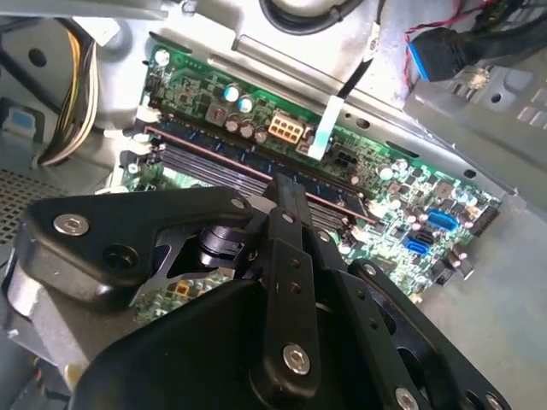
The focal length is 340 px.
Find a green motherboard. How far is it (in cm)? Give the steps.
Pixel: (407, 215)
Opposite edges: (159, 120), (464, 256)
Size in pixels = sqrt((464 - 159)**2 + (256 - 120)**2) = 334 px
Actual size ~ 22.3 cm
Distance = focal length * actual size / size in pixels = 340 * 22.3 / 334 = 22.7 cm
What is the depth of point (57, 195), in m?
0.189
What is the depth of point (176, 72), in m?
0.192
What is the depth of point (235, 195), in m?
0.117
